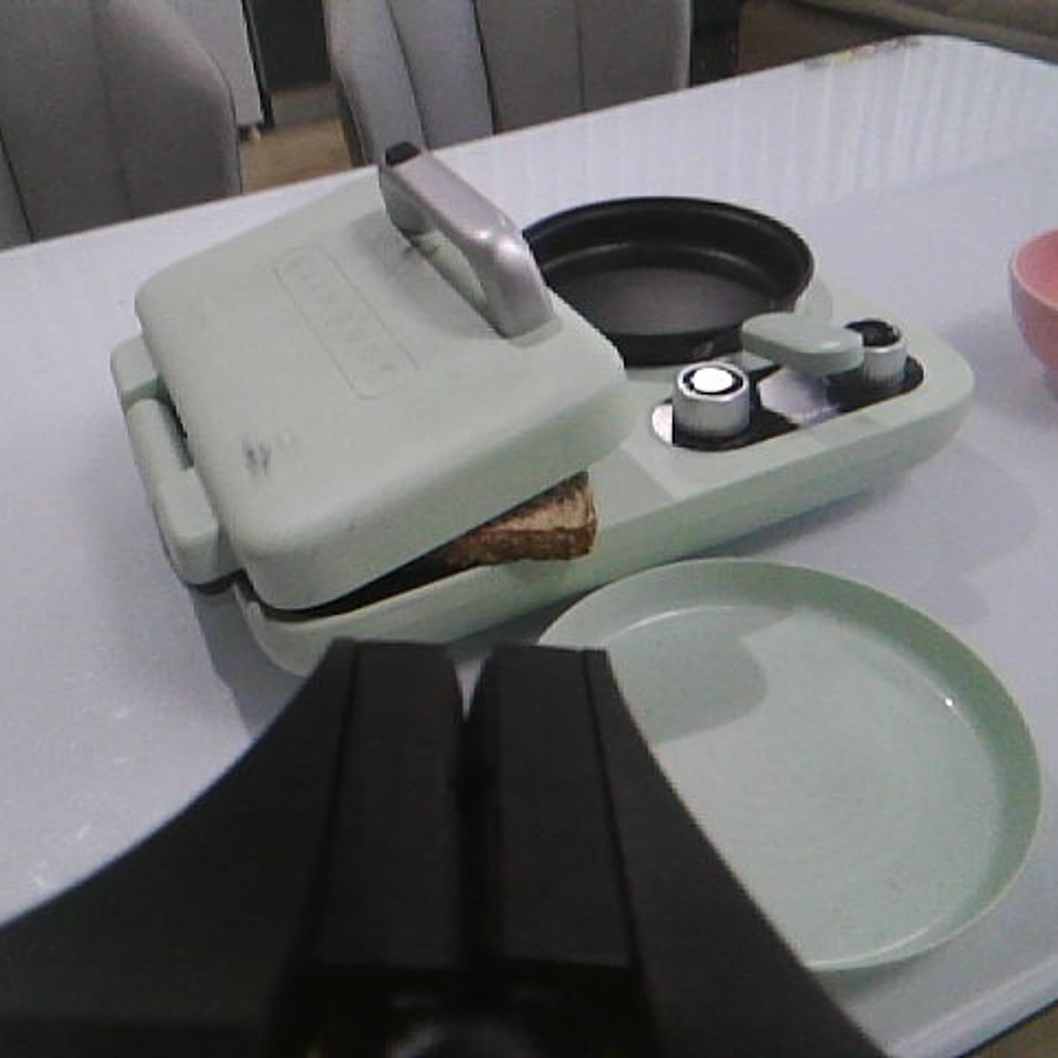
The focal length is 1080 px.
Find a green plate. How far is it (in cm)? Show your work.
Pixel: (845, 748)
Edges: (692, 563), (978, 916)
Apparent size = √((978 − 692)² + (916 − 563)²) = 454 px
True size ≈ 17.1 cm
Distance from the camera = focal length × true size / apparent size = 1080 × 17.1 / 454 = 40.7 cm
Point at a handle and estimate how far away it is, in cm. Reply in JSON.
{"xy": [422, 192], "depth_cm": 46.2}
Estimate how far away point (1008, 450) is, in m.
0.55
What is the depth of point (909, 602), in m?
0.47
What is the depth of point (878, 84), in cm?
100.2
